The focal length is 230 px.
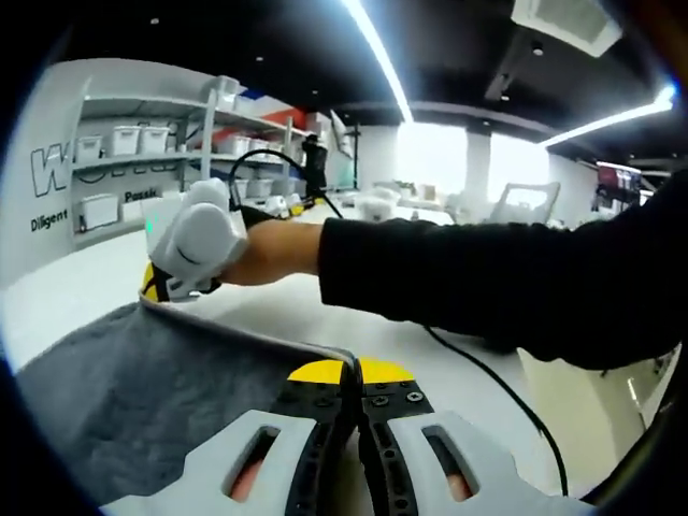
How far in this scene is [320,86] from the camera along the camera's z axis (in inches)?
124.18

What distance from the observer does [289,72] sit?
250.9cm

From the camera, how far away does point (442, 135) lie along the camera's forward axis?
462.2 cm

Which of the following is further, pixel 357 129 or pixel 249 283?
pixel 357 129

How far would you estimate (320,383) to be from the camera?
0.272ft

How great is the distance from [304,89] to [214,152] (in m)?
2.046

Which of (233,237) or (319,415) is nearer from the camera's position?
(319,415)

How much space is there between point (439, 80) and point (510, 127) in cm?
248.4

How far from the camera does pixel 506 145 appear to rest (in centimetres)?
399.0

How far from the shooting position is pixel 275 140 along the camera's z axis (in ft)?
11.788

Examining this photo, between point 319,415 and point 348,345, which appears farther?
point 348,345

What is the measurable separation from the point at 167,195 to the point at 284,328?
96.62 inches

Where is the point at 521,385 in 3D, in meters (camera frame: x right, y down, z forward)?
(0.147, 0.109, 0.128)

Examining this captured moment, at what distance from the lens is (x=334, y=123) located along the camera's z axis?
1.609 metres

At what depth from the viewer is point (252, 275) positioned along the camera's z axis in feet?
0.671

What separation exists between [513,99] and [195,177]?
5.408 m

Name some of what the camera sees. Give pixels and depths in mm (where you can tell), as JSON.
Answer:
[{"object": "black cable", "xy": [500, 382]}, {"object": "black sleeve", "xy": [484, 278], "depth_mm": 158}, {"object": "white table", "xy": [66, 290]}, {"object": "grey towel", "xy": [141, 387]}]

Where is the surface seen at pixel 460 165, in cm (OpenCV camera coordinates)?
(267.8, -219.5, 465.4)
